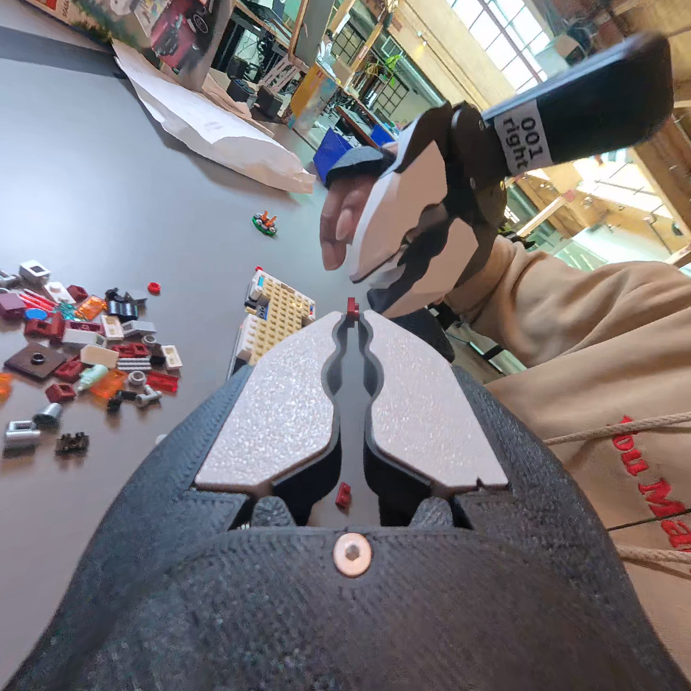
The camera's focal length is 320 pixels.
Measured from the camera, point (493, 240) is 0.211 m away.
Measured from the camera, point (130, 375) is 0.181 m away.
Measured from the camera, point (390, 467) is 0.069 m away.
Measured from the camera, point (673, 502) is 0.196 m away.
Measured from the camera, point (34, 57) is 0.309 m away.
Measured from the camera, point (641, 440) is 0.222 m away.
